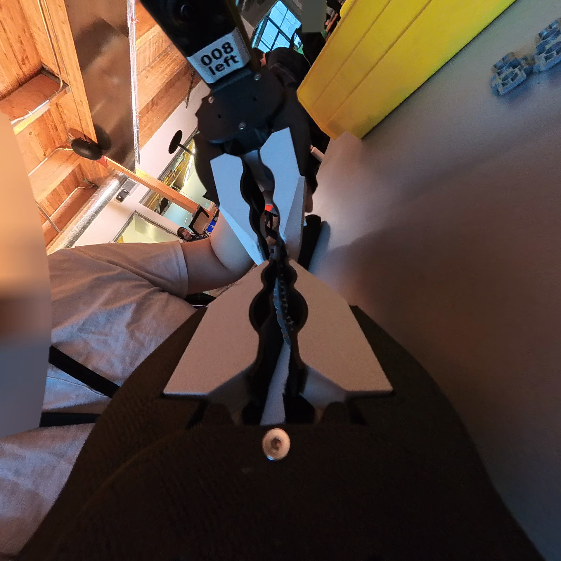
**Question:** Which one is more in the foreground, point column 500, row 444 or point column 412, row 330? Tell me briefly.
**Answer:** Should be point column 500, row 444.

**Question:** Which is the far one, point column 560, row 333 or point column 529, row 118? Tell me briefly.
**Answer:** Point column 529, row 118 is farther.

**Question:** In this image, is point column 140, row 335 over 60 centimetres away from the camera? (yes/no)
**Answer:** No

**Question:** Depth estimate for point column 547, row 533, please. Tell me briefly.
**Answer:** The depth is 6.3 centimetres.

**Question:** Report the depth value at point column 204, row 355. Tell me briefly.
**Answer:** 7.5 centimetres, roughly.

